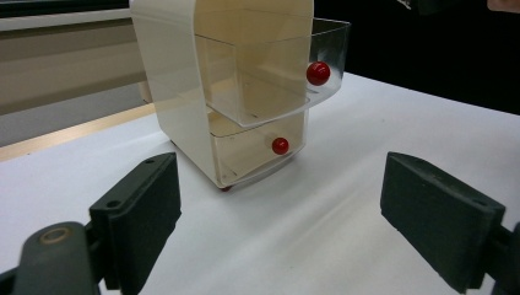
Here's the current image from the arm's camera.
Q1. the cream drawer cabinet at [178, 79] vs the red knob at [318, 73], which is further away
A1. cream drawer cabinet

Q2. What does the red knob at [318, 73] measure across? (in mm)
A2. 17

